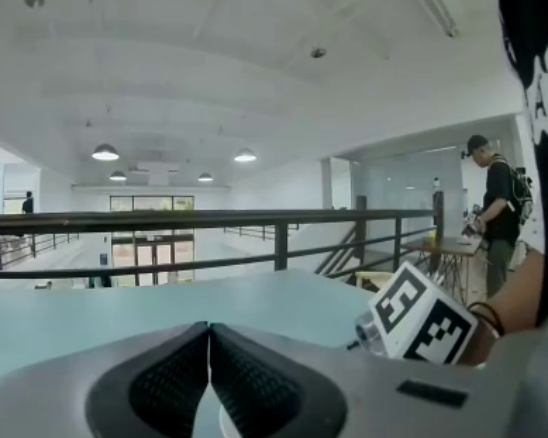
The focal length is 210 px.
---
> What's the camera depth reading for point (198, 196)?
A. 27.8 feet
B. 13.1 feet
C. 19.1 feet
C.
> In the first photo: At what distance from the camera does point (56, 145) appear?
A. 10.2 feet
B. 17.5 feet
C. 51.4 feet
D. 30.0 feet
A.
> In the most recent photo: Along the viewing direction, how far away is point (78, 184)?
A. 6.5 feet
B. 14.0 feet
B.
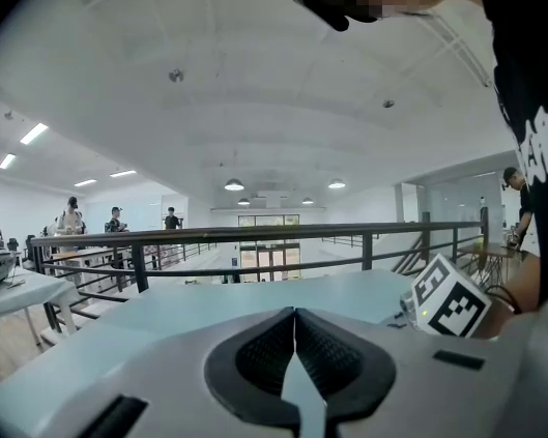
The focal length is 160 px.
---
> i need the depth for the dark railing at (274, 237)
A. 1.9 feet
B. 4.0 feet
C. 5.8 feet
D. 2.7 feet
D.
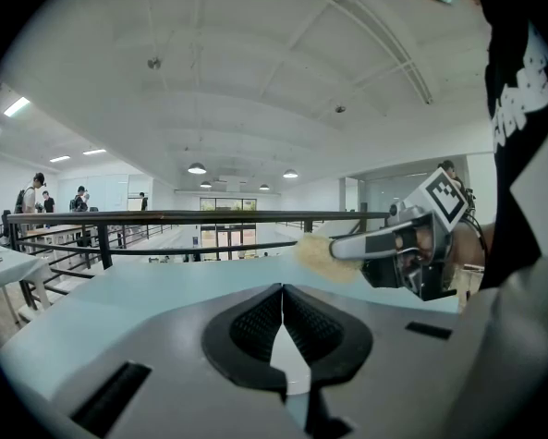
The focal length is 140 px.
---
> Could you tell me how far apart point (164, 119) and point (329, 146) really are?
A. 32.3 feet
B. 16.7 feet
B.
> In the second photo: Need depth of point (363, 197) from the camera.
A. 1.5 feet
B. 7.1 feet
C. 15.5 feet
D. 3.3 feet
C.
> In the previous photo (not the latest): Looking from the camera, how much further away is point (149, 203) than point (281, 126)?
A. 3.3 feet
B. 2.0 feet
A.
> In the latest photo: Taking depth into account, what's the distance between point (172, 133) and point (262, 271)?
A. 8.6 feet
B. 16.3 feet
B.
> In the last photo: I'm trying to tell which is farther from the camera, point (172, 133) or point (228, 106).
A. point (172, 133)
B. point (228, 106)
A.
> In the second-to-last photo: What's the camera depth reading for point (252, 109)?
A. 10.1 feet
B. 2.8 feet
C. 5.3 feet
A.
